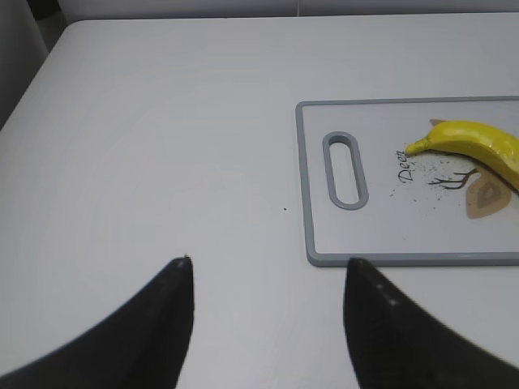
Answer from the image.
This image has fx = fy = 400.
[request] Please report the left/right offset of the board at (305, 185) from the gripper. Report lengths in cm. No need to be exact. Answer in JSON. Use signs: + is left.
[reply] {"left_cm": -4}
[request] Tell me the distance from the camera to the board at (305, 185). Report lengths in cm. No need to be exact. Answer in JSON.
[reply] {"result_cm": 43}
